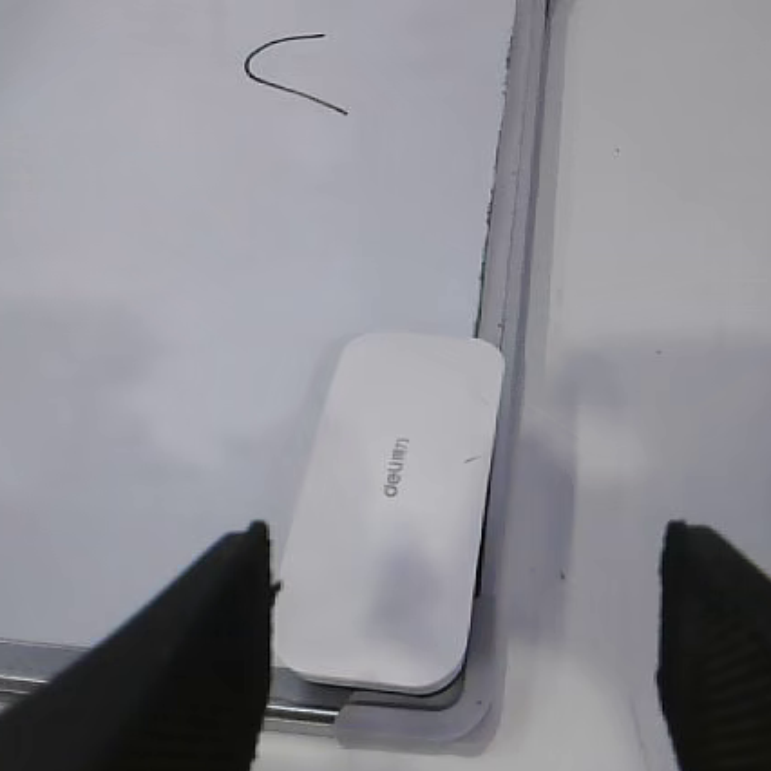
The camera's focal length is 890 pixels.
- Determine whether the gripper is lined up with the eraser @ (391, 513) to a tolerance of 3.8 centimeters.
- No
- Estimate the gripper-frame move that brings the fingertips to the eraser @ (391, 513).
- 2.1 centimeters left, 7.9 centimeters down and 14.8 centimeters forward
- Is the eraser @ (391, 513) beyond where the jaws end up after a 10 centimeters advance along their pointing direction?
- Yes
